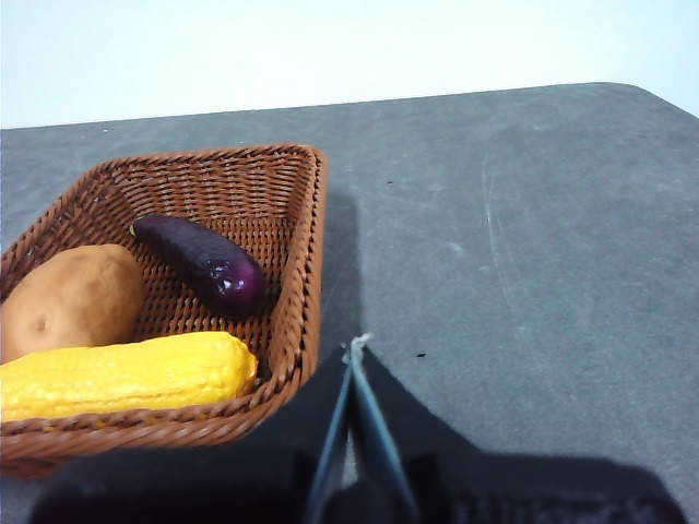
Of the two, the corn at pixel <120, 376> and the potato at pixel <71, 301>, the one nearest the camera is the corn.
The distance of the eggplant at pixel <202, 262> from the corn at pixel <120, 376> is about 0.099 m.
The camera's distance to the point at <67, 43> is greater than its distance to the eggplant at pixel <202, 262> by 0.356 m.
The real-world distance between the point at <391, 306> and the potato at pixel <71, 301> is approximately 0.186 m.
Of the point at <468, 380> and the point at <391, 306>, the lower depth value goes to the point at <468, 380>.
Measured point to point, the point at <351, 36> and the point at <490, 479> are 0.698 m apart.
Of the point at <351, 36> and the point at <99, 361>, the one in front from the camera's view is the point at <99, 361>.
